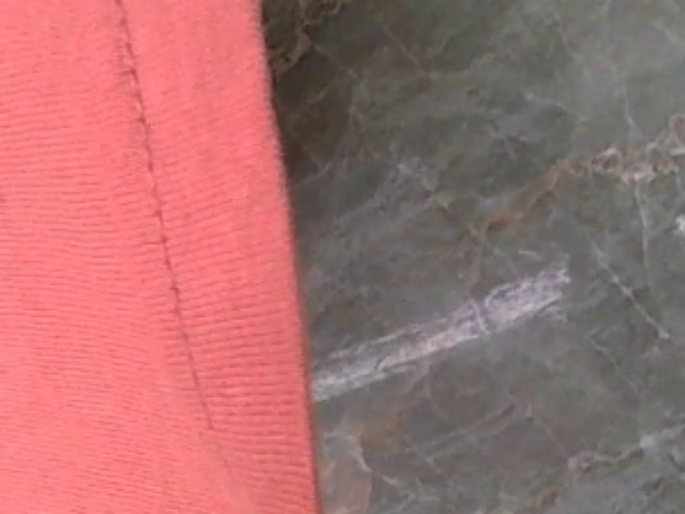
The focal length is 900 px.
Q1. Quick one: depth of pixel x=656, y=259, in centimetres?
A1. 15.5 centimetres

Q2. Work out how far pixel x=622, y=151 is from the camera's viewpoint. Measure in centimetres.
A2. 14.9 centimetres

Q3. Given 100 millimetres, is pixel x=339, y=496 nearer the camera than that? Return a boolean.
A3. false

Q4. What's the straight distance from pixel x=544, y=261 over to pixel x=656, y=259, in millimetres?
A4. 19 millimetres

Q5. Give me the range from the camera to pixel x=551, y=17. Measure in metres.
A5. 0.142 metres

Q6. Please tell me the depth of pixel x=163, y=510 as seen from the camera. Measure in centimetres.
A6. 16.3 centimetres

